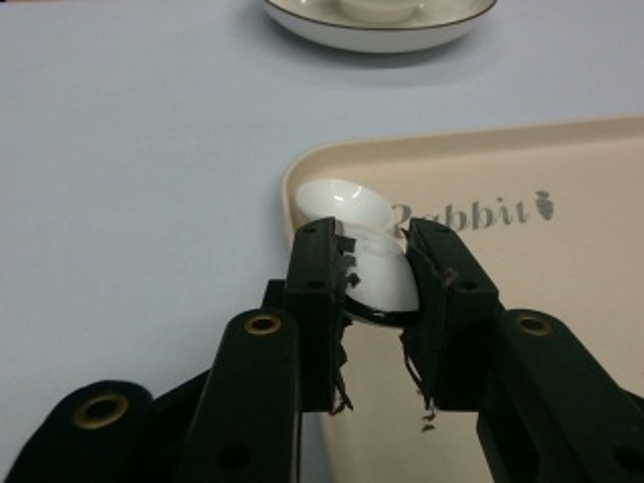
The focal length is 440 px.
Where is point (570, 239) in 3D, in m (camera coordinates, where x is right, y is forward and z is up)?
(0.113, 0.196, 0.001)

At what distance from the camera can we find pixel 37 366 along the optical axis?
15.6 cm

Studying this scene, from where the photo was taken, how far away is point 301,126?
0.252m

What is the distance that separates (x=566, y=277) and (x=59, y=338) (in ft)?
0.666

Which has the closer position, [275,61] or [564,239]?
[564,239]

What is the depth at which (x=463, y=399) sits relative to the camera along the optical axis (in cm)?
7.9

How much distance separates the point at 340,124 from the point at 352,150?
0.138 feet

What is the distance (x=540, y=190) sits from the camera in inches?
8.52

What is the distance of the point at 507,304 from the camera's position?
0.572 feet

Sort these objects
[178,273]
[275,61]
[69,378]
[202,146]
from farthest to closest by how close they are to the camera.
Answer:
[275,61] → [202,146] → [178,273] → [69,378]

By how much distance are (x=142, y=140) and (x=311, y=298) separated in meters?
0.203

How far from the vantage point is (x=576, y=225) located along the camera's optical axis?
0.202 meters

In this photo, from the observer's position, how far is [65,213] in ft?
0.673

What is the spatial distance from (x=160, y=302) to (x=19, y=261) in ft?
0.220

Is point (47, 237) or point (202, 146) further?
point (202, 146)

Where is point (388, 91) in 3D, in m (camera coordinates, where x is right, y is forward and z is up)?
(0.042, 0.277, 0.095)

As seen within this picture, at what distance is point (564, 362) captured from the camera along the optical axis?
0.061 meters

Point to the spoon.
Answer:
(348, 207)
